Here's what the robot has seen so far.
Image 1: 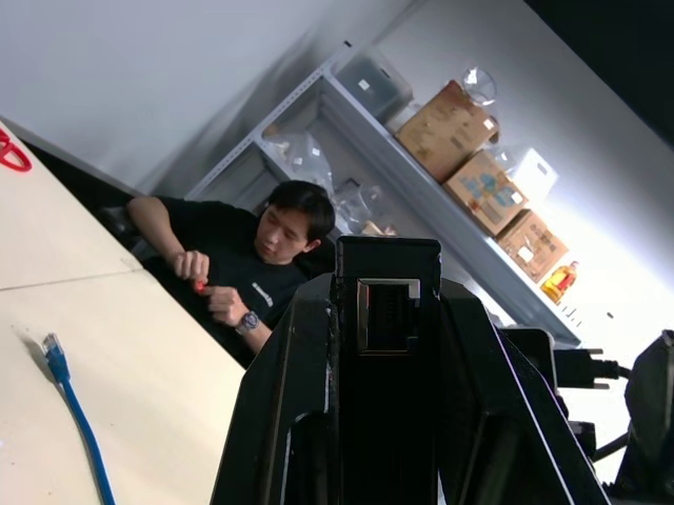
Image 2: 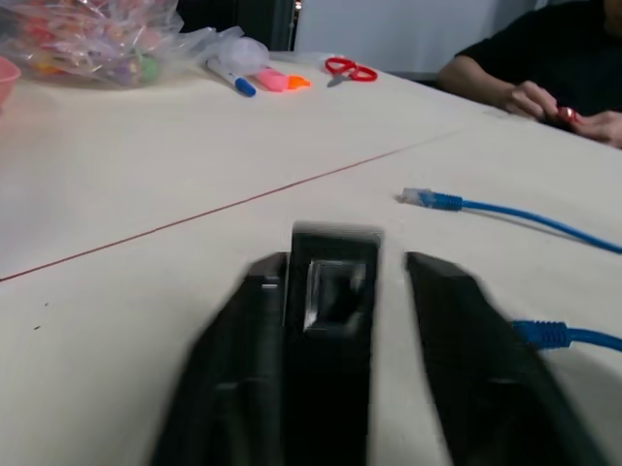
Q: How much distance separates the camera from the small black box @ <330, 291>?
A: Around 0.086 m
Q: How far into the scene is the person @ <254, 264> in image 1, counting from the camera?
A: Around 1.043 m
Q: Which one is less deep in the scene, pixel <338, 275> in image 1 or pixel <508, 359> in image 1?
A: Pixel <508, 359> in image 1
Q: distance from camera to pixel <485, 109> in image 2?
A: Around 0.632 m
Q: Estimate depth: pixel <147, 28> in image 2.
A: Around 0.343 m
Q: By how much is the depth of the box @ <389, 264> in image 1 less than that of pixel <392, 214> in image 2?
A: 0.157 m
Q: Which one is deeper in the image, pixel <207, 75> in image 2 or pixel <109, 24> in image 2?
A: Pixel <207, 75> in image 2
